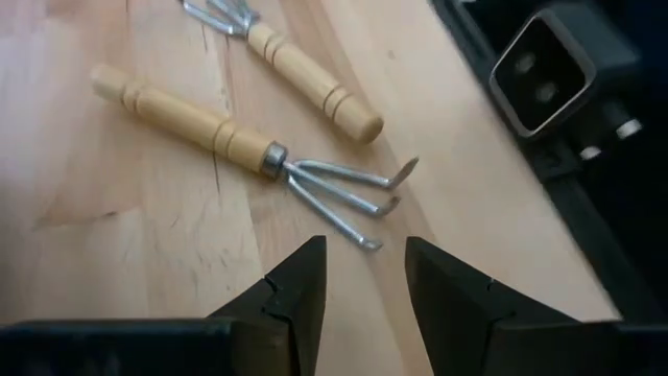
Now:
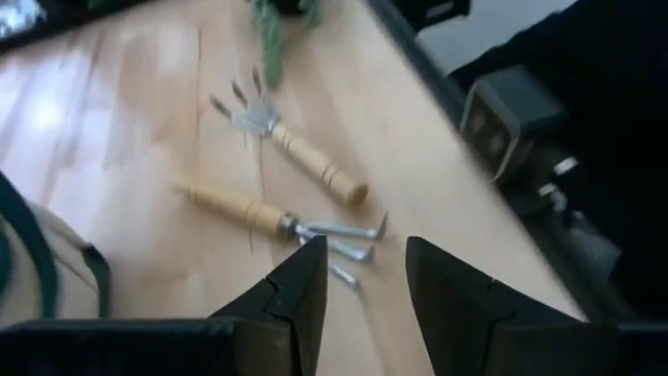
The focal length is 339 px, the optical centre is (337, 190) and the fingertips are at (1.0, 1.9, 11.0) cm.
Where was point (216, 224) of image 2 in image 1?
[161, 143]
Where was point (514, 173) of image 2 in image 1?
[555, 129]
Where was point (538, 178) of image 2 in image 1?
[583, 138]
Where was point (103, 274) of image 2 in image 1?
out of view
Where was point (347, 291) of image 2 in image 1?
[351, 248]
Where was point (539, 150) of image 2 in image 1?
[597, 105]
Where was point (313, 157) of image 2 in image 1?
[315, 74]
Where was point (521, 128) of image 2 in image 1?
[596, 74]
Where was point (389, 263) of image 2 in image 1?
[402, 218]
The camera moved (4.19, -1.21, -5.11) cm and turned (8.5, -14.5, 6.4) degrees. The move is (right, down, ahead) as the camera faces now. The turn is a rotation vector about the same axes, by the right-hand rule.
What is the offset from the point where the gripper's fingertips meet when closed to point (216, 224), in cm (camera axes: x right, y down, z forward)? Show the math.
In image 1: (161, 143)
Lens distortion: small
Without the rotation = (161, 143) rotated by (-8.5, 14.5, -6.4) degrees = (259, 209)
Parallax in x = 259 − 216 = 43 px
Pixels from centre = 259 − 337 = -78 px
Depth = (focal length × move right − pixels from centre × move ahead) ÷ parallax = (339 × 4.19 − (-78) × (-5.11)) ÷ 43 = (1420.41 − 398.58) ÷ 43 = 1021.83 ÷ 43 = 23.8 cm
Right of the camera = (x − centre x) × depth ÷ focal length = (216 − 337) × 23.8 ÷ 339 = -8.5 cm
Down from the camera = (y − centre y) × depth ÷ focal length = (224 − 190) × 23.8 ÷ 339 = 2.4 cm
From the fingertips = (right, down, depth) − fingertips = (-8.5, 2.4, 23.8) − (1.0, 1.9, 11.0) = (-9.5, 0.5, 12.8) cm
Is that point where the fingertips would close? no
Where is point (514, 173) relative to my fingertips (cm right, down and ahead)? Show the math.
In image 1: (555, 129)
Lens distortion: small
Without the rotation = (555, 129) rotated by (-8.5, 14.5, -6.4) degrees = (687, 138)
Parallax in x = 687 − 514 = 173 px
Pixels from centre = 687 − 337 = 350 px
Depth = (focal length × move right − pixels from centre × move ahead) ÷ parallax = (339 × 4.19 − 350 × (-5.11)) ÷ 173 = (1420.41 − (-1788.5)) ÷ 173 = 3208.91 ÷ 173 = 18.5 cm
Right of the camera = (x − centre x) × depth ÷ focal length = (514 − 337) × 18.5 ÷ 339 = 9.7 cm
Down from the camera = (y − centre y) × depth ÷ focal length = (173 − 190) × 18.5 ÷ 339 = -0.9 cm
From the fingertips = (right, down, depth) − fingertips = (9.7, -0.9, 18.5) − (1.0, 1.9, 11.0) = (8.7, -2.8, 7.5) cm
Is that point where the fingertips would close? no
